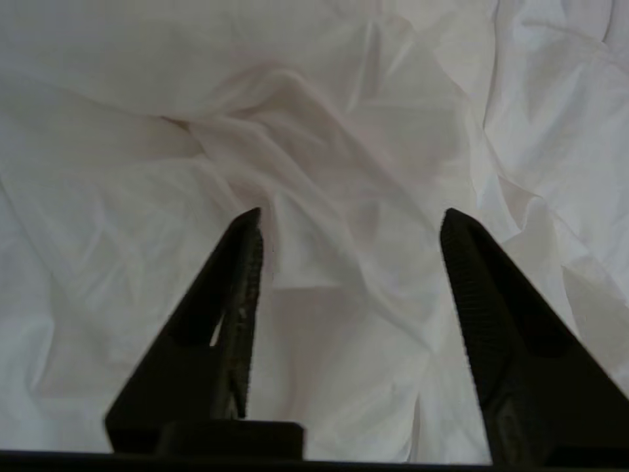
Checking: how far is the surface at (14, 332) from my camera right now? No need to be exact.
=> 20 cm
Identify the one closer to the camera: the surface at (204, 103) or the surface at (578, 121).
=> The surface at (204, 103)
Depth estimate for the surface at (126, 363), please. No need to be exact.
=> 24 cm
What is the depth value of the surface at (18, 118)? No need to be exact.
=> 20 cm
